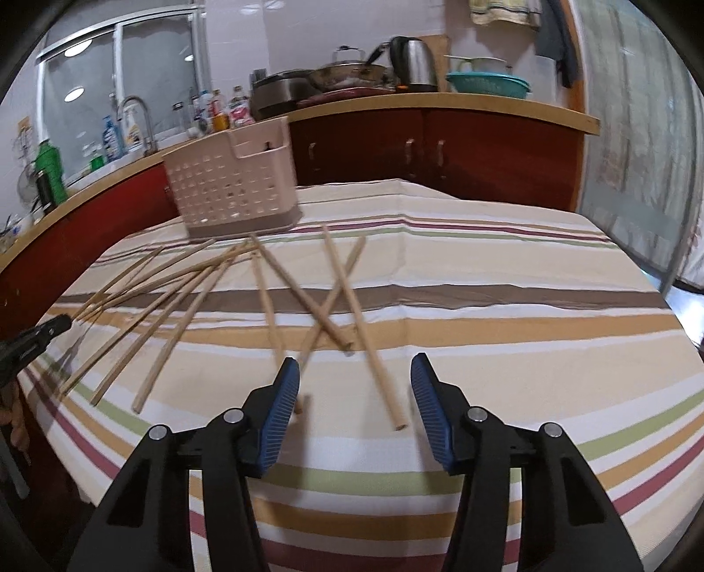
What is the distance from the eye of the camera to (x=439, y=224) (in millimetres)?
299

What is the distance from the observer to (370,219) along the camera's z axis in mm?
322

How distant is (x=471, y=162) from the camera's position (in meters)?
0.527

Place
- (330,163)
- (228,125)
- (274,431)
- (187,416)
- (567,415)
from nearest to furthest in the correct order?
(274,431), (567,415), (187,416), (330,163), (228,125)

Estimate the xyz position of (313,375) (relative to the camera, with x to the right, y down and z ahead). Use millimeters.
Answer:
(-23, 46, 154)

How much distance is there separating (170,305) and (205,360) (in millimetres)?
101

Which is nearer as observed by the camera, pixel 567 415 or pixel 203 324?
pixel 567 415

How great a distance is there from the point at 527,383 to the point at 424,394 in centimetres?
8.1

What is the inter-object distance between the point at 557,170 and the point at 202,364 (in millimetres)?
675

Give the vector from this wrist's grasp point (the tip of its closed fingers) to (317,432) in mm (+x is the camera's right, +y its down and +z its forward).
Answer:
(-19, 32, -5)

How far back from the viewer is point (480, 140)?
18.96 inches

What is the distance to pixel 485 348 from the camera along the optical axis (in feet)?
0.500

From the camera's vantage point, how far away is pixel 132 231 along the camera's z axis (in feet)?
2.122

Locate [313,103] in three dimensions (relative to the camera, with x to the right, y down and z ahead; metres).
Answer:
(-0.143, -0.701, 0.785)

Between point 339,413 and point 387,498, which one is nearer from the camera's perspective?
point 387,498

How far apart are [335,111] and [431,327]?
28.86 inches

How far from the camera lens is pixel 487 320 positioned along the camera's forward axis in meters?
0.169

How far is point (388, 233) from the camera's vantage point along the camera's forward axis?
285 mm

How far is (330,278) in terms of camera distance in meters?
0.232

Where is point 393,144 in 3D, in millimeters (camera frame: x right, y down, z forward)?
(103, -396, 617)

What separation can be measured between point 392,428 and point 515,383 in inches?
2.98

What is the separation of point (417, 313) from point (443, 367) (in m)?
0.047

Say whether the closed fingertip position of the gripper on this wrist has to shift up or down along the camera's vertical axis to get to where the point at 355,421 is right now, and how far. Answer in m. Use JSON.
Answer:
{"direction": "down", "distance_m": 0.027}

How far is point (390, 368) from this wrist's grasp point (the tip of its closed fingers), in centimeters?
3.1

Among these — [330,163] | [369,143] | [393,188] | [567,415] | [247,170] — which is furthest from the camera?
[330,163]

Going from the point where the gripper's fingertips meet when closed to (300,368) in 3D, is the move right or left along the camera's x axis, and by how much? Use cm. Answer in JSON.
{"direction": "left", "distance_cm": 3.3}

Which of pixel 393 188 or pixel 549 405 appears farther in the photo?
pixel 393 188
